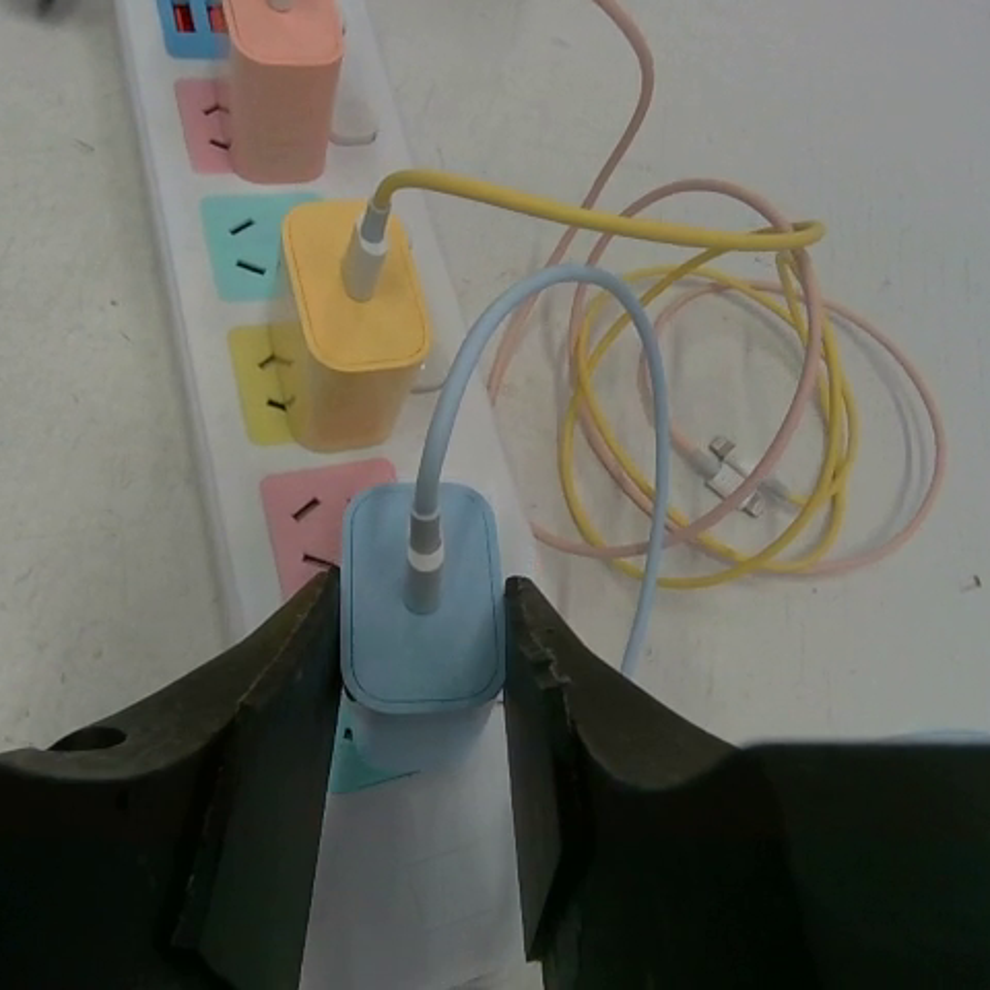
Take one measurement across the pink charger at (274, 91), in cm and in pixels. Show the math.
Physical span ≈ 2.6 cm
Edges: (229, 91), (335, 91)
Span in pixels = 335 - 229 = 106 px
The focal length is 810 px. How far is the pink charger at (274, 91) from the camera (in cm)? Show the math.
Depth = focal length * physical span / span in pixels = 810 * 2.6 / 106 = 19.9 cm
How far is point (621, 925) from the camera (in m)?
0.061
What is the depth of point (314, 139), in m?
0.213
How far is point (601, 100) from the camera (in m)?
0.320
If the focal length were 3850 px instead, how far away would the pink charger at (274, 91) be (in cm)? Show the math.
Depth = focal length * physical span / span in pixels = 3850 * 2.6 / 106 = 94.4 cm
